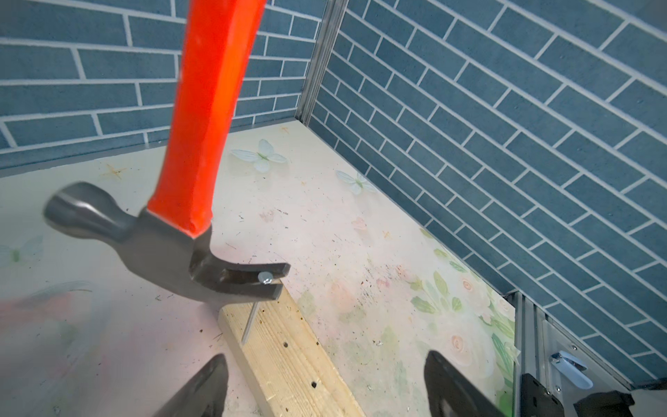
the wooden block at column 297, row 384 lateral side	left
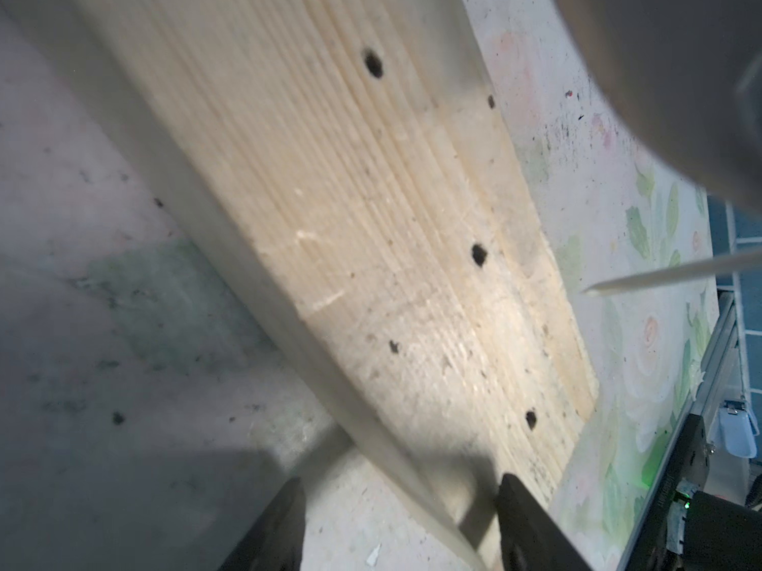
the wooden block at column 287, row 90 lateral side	left
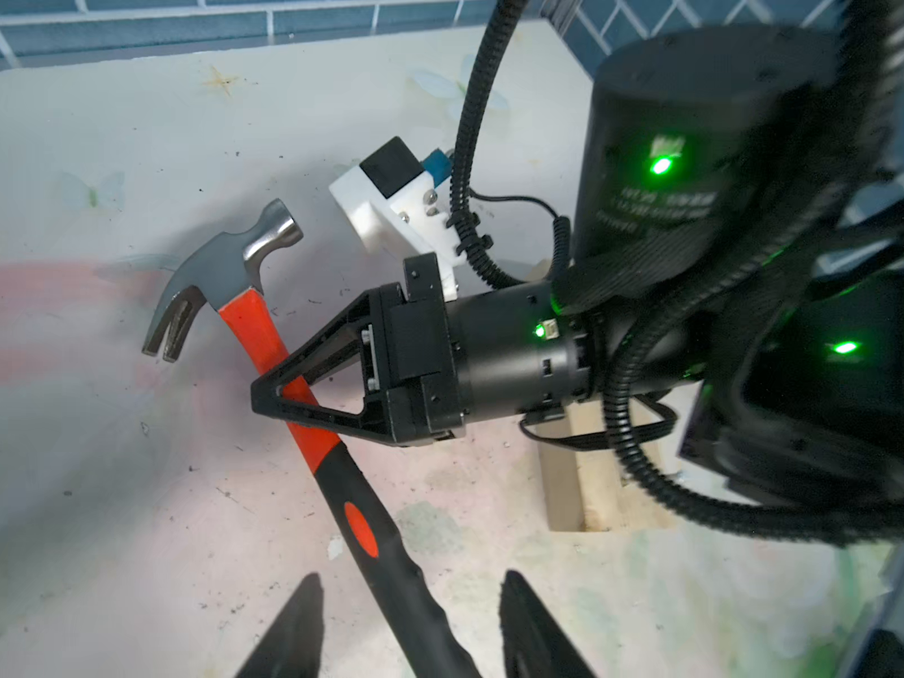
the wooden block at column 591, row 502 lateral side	right
